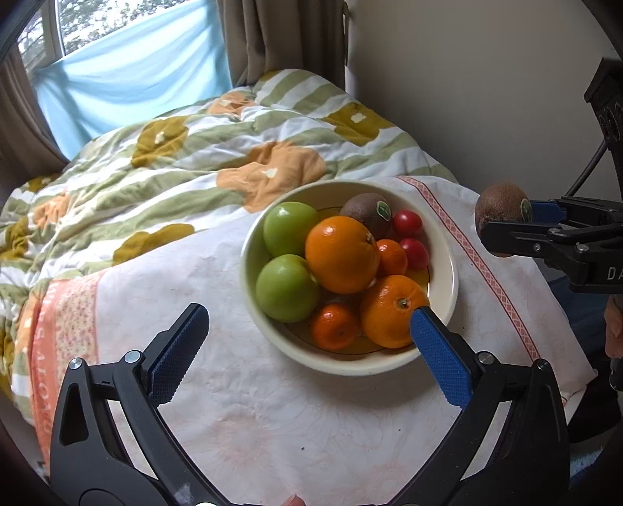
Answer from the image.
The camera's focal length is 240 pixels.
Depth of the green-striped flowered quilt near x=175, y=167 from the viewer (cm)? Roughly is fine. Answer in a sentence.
From the lens, the green-striped flowered quilt near x=175, y=167 is about 62 cm away.
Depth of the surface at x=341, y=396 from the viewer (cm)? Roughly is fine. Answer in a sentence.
From the lens, the surface at x=341, y=396 is about 16 cm away.
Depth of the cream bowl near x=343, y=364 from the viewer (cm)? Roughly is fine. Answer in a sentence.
From the lens, the cream bowl near x=343, y=364 is about 16 cm away.
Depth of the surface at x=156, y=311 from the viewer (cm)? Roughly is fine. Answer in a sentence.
From the lens, the surface at x=156, y=311 is about 20 cm away.
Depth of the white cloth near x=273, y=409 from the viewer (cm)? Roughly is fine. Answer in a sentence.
From the lens, the white cloth near x=273, y=409 is about 16 cm away.
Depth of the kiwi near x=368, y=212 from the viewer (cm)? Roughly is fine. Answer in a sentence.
From the lens, the kiwi near x=368, y=212 is about 22 cm away.
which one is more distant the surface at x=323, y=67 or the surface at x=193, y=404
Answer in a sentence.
Seen from the camera, of the surface at x=323, y=67 and the surface at x=193, y=404 the further one is the surface at x=323, y=67.
